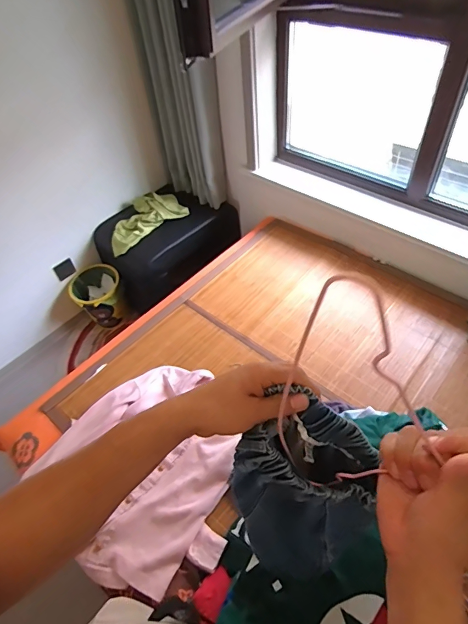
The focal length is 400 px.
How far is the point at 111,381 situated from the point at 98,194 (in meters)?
0.916

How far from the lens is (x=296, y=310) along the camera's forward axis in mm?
1424

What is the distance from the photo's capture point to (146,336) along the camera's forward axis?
139.0 centimetres

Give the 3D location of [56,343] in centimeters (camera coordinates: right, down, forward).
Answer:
(-86.9, 15.4, 196.2)

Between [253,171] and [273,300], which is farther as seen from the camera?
[253,171]

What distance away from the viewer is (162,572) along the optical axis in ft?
2.995

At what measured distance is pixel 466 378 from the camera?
1218mm

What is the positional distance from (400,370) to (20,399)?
1644 millimetres

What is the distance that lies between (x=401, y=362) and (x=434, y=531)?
1013 millimetres

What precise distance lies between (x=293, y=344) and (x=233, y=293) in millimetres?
329

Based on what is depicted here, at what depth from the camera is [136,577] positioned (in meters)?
0.902

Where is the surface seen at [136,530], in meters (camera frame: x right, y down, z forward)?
(-0.237, 0.531, 0.976)

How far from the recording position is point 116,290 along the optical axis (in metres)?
1.834

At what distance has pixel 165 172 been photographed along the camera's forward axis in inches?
81.05

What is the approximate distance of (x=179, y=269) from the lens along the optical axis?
1.798 meters

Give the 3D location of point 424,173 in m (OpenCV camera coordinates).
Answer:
(0.685, -0.497, 1.444)

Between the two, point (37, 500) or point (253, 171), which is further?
point (253, 171)

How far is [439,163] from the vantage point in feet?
4.601

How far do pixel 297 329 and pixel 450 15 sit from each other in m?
1.025

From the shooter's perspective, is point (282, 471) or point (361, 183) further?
point (361, 183)

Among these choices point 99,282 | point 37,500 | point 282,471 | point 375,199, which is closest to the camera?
point 37,500

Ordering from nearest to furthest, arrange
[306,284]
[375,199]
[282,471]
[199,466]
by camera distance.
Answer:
[282,471], [199,466], [306,284], [375,199]

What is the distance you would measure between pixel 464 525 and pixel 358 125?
5.878 ft
